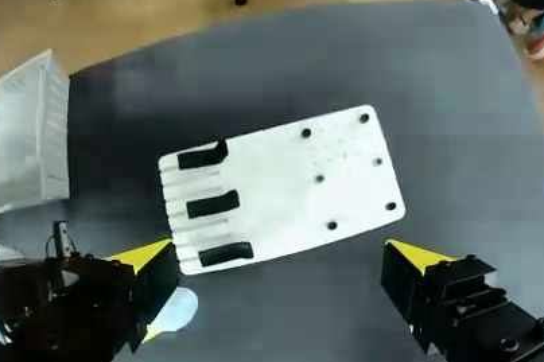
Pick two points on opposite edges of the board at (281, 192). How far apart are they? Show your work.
Actual span ≈ 15.9 cm
Edges: (266, 130), (296, 252)
Apparent span = √((296 − 266)² + (252 − 130)²) = 126 px
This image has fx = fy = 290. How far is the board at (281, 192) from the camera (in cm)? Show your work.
Depth = focal length × actual span / apparent span = 290 × 15.9 / 126 = 36.6 cm
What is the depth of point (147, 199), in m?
0.348
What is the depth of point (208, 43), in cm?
40.3
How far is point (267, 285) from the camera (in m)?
0.325
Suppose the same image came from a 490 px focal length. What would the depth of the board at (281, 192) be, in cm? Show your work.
Depth = focal length × actual span / apparent span = 490 × 15.9 / 126 = 61.8 cm
